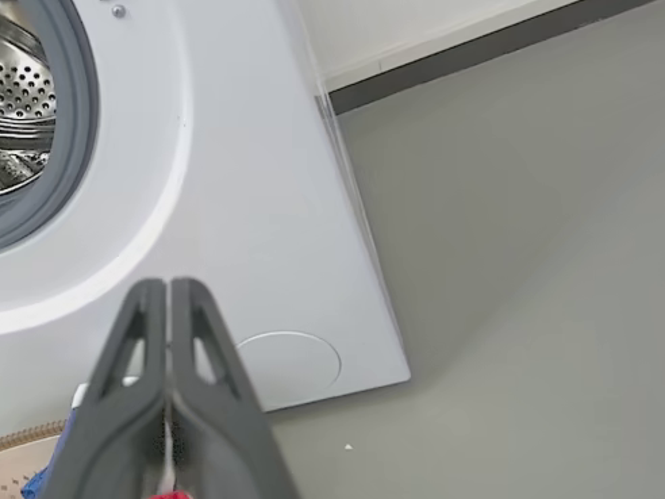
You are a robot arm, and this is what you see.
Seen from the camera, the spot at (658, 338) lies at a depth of 0.692 meters.
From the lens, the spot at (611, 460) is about 0.614 meters away.
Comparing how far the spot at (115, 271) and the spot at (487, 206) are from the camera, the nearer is the spot at (115, 271).
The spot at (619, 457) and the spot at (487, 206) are 0.355 meters apart.
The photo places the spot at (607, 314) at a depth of 0.726 meters.
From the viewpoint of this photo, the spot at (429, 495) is 0.626 meters away.
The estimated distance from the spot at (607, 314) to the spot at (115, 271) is 0.475 meters.
